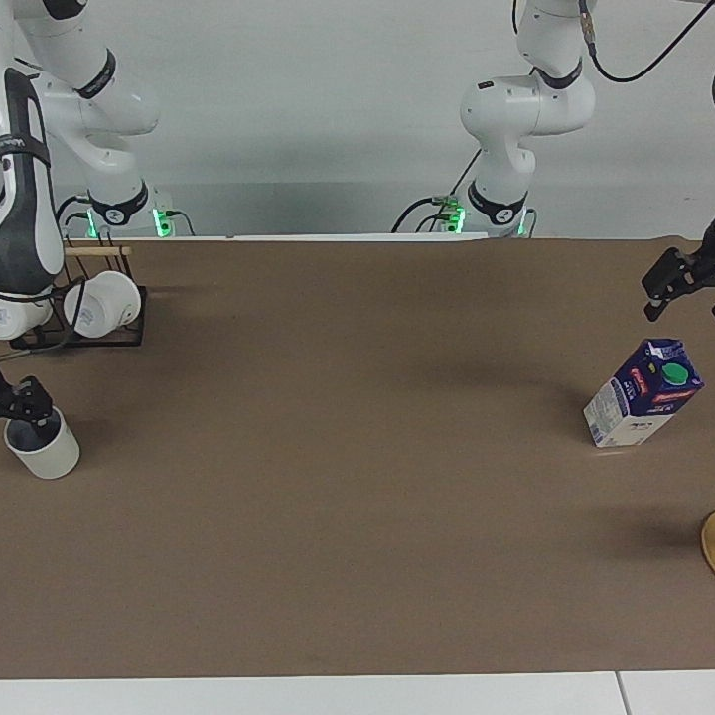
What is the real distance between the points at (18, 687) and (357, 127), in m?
1.546
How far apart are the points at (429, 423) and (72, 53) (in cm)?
82.8
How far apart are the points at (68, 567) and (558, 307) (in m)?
0.941
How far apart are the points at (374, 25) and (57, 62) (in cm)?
84.7
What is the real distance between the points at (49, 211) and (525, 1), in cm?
84.0
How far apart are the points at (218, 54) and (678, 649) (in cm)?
156.2
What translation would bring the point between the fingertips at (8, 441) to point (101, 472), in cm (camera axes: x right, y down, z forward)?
10.1, 5.9, 8.6
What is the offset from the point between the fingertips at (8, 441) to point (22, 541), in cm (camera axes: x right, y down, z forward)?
1.0, 14.7, 2.1
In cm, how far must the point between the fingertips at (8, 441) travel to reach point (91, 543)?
18.7
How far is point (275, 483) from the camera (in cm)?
93.4
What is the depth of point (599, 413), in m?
0.968
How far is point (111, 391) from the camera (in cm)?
102.3
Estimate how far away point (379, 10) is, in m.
1.488
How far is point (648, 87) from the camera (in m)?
1.688
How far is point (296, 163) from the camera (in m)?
1.844
